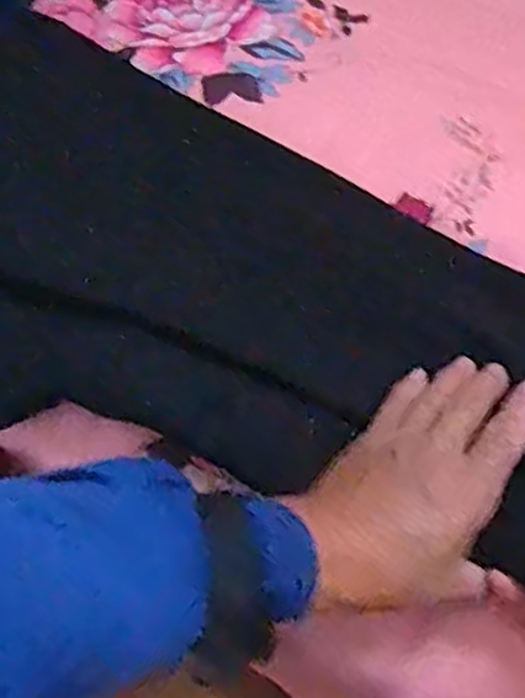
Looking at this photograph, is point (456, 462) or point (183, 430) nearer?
point (456, 462)

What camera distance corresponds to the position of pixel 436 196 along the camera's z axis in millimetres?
558

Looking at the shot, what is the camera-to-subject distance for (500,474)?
42.4 centimetres

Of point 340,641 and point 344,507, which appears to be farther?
point 340,641

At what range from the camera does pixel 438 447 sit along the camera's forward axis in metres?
0.430

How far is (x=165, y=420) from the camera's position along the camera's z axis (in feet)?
1.659

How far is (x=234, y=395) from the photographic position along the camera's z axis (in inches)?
20.08

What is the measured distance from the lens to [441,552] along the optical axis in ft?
1.346

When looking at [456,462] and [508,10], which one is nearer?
[456,462]

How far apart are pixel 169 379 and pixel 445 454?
17.4 cm

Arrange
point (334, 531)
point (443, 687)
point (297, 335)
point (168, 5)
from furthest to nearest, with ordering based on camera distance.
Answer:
point (168, 5), point (297, 335), point (443, 687), point (334, 531)

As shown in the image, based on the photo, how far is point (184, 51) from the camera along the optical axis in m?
0.586

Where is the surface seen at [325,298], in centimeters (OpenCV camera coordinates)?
(4.0, -3.4, 52.7)

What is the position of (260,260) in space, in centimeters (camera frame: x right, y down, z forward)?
(-0.2, -6.0, 53.2)

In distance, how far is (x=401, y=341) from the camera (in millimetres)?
516

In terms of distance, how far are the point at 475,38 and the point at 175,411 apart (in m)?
0.383

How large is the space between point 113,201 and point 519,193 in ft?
0.914

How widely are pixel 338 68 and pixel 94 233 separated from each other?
23.6cm

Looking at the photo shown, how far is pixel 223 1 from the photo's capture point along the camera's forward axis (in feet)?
2.018

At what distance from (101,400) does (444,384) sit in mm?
204

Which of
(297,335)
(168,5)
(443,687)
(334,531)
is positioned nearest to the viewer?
(334,531)

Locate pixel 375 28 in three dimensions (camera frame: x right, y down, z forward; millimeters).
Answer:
(92, -259, 625)

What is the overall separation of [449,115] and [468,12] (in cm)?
12.4
